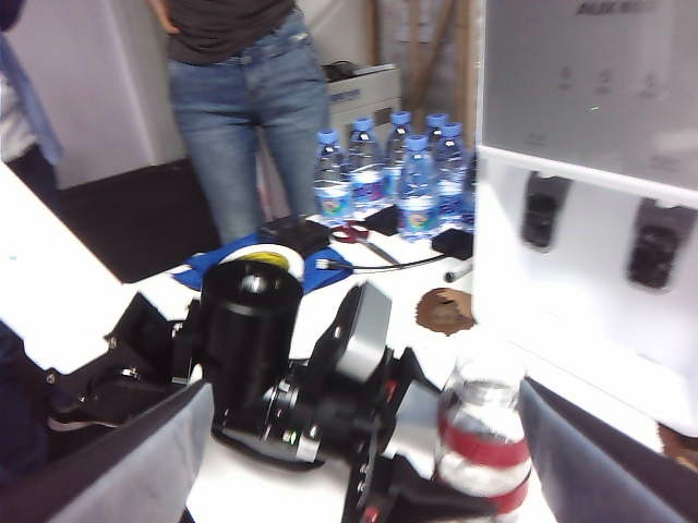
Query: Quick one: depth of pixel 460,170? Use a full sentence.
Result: From the lens, pixel 460,170 is about 0.809 m away.
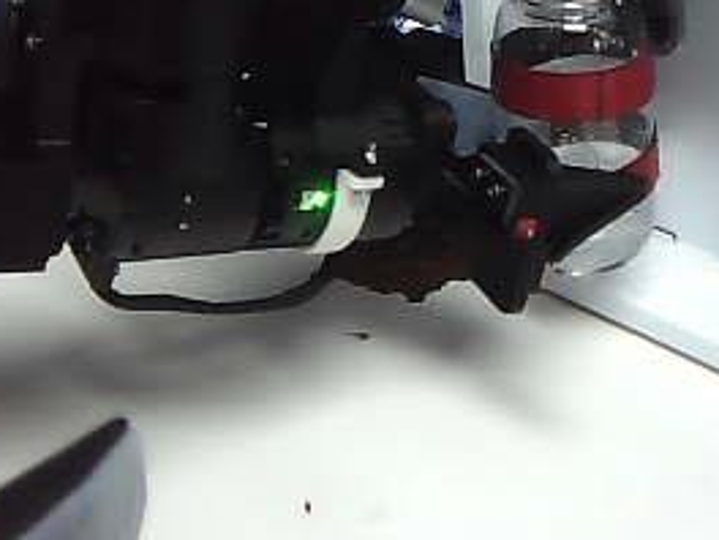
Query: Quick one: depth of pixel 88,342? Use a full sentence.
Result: From the lens, pixel 88,342 is about 0.588 m away.
